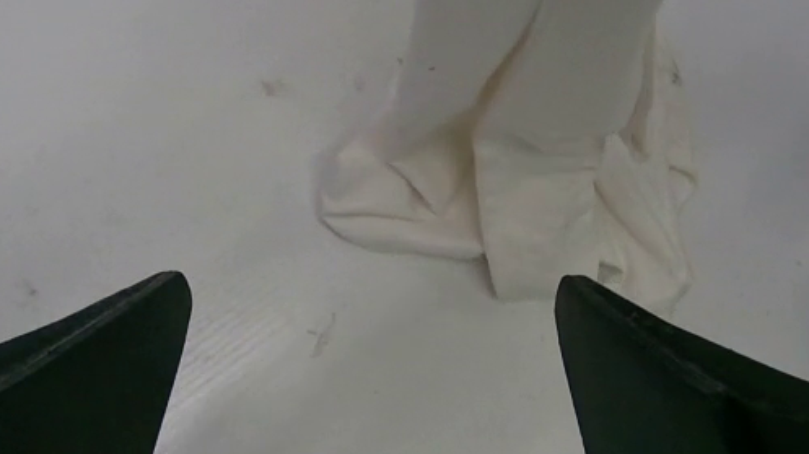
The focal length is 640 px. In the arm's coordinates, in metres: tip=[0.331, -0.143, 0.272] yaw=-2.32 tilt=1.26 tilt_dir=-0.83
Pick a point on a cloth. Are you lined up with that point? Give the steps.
Cloth: pixel (529, 51)
Spot straight below the gripper: (285, 389)
Error right in the picture ≈ 0.068 m
Error up in the picture ≈ 0.106 m
Picture right, in the arm's axes = (cos(yaw), sin(yaw)) = (cos(-2.32), sin(-2.32)) = (-0.681, -0.732)
Picture up, in the arm's axes = (-sin(yaw), cos(yaw)) = (0.732, -0.681)
Move = error right · picture right + error up · picture up = 0.068 · (-0.681, -0.732) + 0.106 · (0.732, -0.681) = (0.031, -0.122) m
New position = tip + move = (0.331, -0.143) + (0.031, -0.122) = (0.362, -0.265) m
Distance to move = √(0.031² + (-0.122)²) = 0.126 m
Lined up (within 0.02 m)? 0.126 ≥ 0.02, so no
